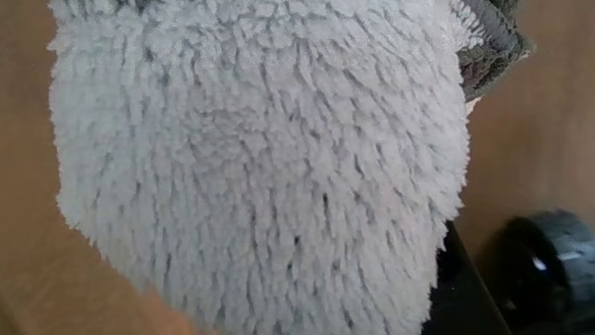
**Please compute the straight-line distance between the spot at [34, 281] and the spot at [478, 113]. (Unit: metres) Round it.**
approximately 0.48 m

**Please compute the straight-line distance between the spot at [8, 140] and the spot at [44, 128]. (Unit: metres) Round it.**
approximately 0.03 m

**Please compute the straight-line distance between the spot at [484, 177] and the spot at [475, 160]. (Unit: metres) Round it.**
approximately 0.02 m

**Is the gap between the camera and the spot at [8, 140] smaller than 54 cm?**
yes

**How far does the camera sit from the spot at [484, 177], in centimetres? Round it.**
approximately 54 cm

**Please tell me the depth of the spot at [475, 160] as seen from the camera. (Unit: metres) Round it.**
approximately 0.54 m

